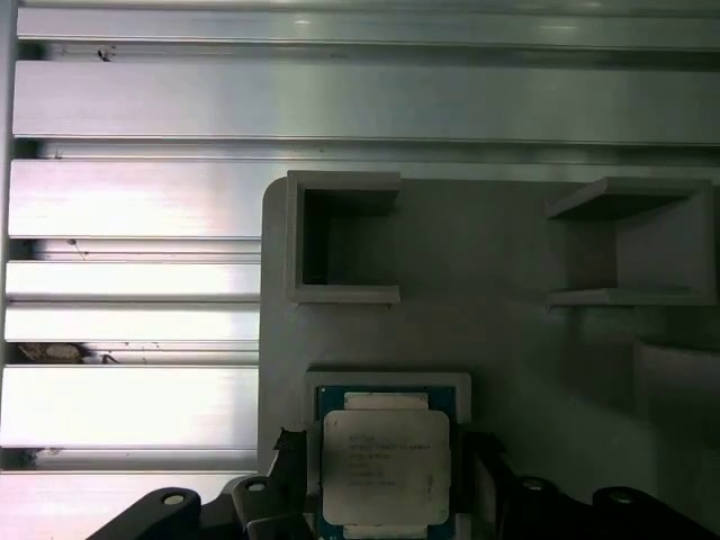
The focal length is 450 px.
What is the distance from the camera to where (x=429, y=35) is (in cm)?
17.9

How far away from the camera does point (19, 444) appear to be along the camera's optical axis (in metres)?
0.168

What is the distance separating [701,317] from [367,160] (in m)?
0.142

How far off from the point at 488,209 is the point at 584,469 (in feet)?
0.340

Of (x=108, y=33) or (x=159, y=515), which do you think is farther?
(x=108, y=33)

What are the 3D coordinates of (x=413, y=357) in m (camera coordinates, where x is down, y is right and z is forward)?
(0.030, 0.020, 0.165)

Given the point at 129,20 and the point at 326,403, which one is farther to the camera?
the point at 129,20

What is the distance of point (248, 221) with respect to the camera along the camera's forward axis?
17.3cm

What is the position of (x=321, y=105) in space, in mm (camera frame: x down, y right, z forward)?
(-68, -15, 176)

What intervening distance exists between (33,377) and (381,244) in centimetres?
14.3

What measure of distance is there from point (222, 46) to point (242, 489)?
16.2 cm

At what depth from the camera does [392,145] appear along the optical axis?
0.579 feet

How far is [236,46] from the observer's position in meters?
0.177

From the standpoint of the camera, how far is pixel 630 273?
16.0 centimetres

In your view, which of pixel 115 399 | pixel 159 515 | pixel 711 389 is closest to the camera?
pixel 159 515

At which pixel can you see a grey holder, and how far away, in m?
[506,338], 0.166 m

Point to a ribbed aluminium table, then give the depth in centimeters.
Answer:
[135, 201], 17.3 centimeters

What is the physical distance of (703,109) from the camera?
179 mm

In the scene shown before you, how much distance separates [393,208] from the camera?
168mm
